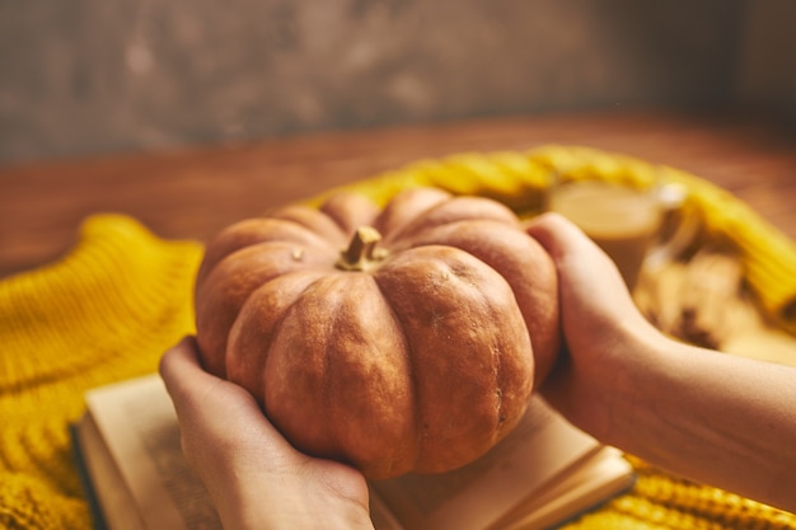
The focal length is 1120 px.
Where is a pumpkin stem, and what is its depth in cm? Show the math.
Location: (361, 251)
Edge pixels: (343, 270), (378, 231)
Size in the image = sqrt((378 - 343)^2 + (270 - 231)^2) = 52 px
Real size: about 2.8 cm
Depth = focal length * real size / size in the image = 1120 * 2.8 / 52 = 60.3 cm
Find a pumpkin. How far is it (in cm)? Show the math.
Location: (382, 326)
Edge pixels: (196, 310), (557, 341)
Size in the image = sqrt((557 - 196)^2 + (341 - 310)^2) = 362 px
Real size: about 18.3 cm
Depth = focal length * real size / size in the image = 1120 * 18.3 / 362 = 56.6 cm
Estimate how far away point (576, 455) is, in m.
0.608
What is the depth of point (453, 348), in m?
0.548
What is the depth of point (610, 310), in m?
0.595
